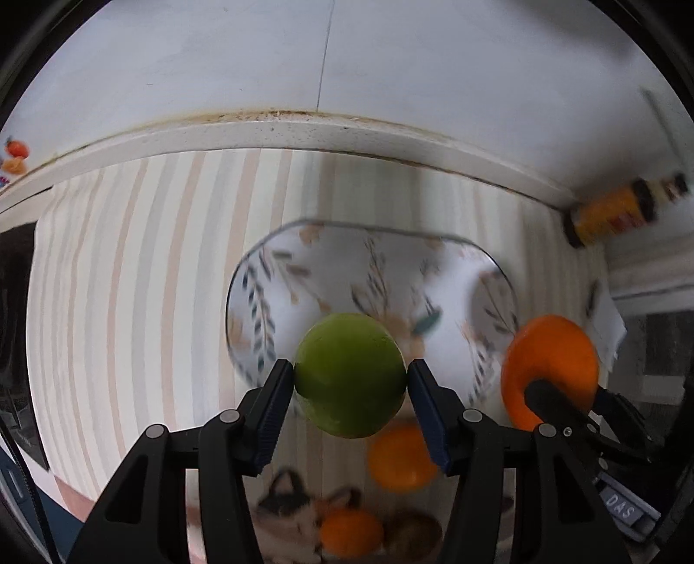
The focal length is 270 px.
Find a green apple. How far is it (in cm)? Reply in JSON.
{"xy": [349, 374], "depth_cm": 10.2}
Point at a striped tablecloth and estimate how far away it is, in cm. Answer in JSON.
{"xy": [130, 282], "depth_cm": 20.2}
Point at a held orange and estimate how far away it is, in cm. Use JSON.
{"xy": [550, 360], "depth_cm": 12.1}
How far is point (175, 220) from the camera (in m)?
0.22
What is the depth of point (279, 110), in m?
0.20
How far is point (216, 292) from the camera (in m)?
0.22
